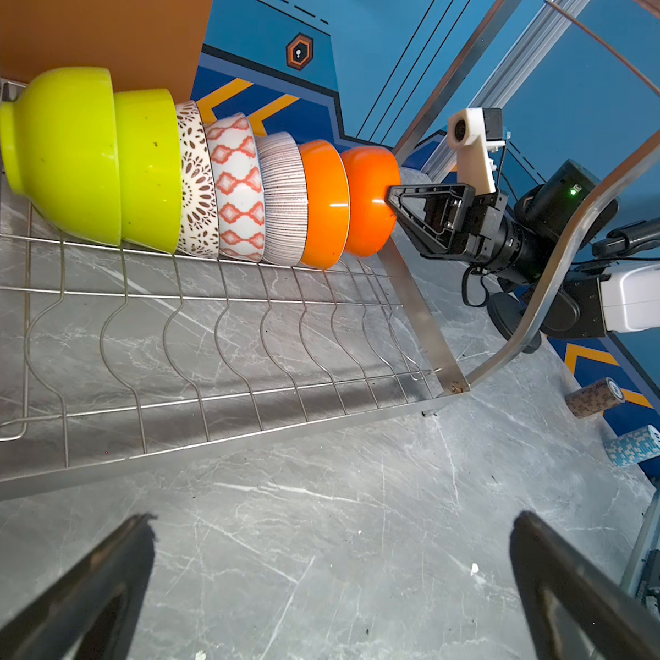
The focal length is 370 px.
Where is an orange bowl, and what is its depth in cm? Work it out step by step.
Pixel: (322, 163)
Endpoints: (309, 204), (349, 203)
Size in pixels = sqrt((349 - 309)^2 + (204 - 203)^2) = 40 px
True size: about 3.6 cm
Depth = focal length * true size / size in pixels = 370 * 3.6 / 40 = 33.3 cm
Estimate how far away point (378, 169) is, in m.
0.362
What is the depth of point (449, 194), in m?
0.366
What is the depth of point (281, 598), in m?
0.252
